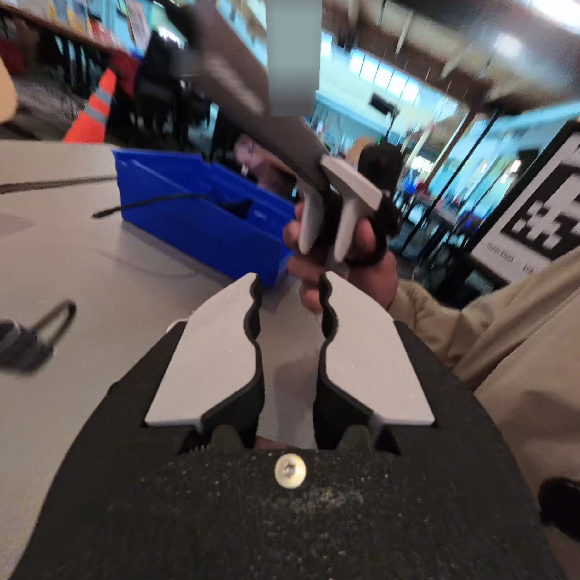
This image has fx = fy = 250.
the spot at pixel (467, 319) or the spot at pixel (352, 123) farther away: spot at pixel (352, 123)
the spot at pixel (436, 47) or the spot at pixel (155, 254) farther away: spot at pixel (436, 47)
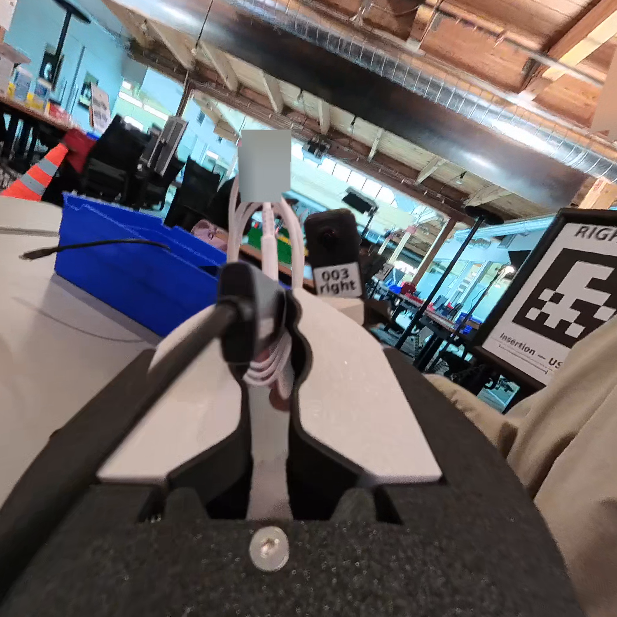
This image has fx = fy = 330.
the spot at pixel (426, 320) or the spot at pixel (366, 322) farther away: spot at pixel (426, 320)
the spot at pixel (270, 9) or the spot at pixel (34, 192) farther away: spot at pixel (270, 9)
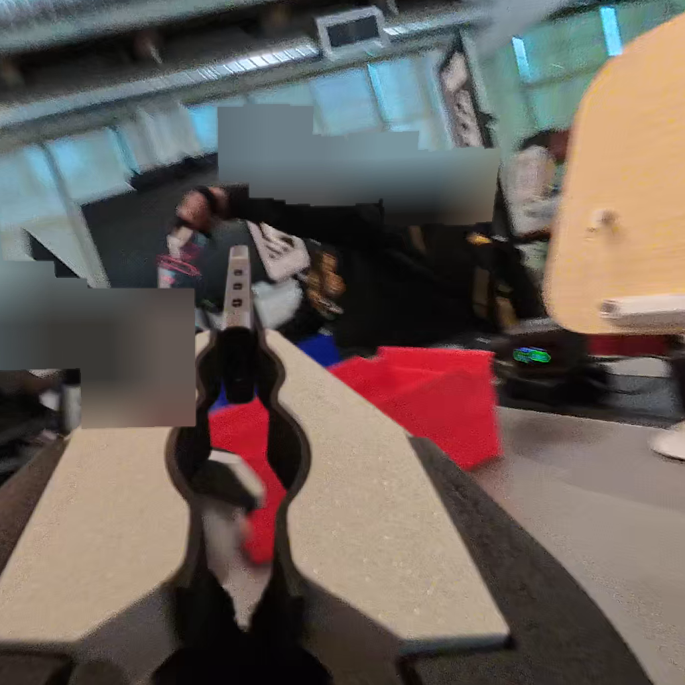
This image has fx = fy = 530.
the spot at pixel (73, 77) or the spot at pixel (536, 561) farther away: spot at pixel (73, 77)
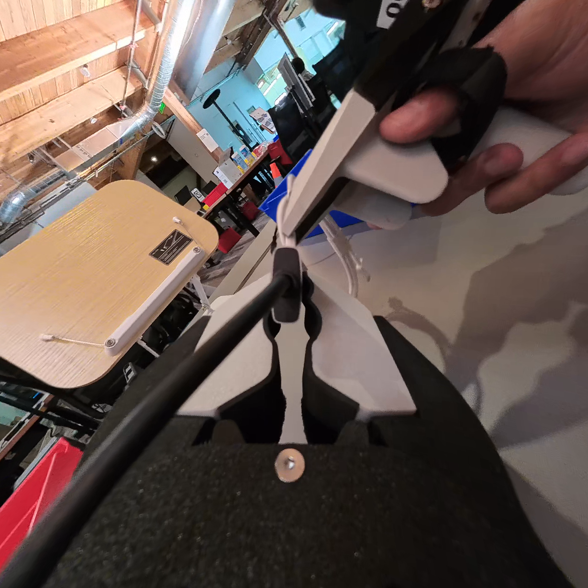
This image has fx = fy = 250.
the spot at pixel (142, 247) or the spot at pixel (356, 282) farther away: spot at pixel (142, 247)
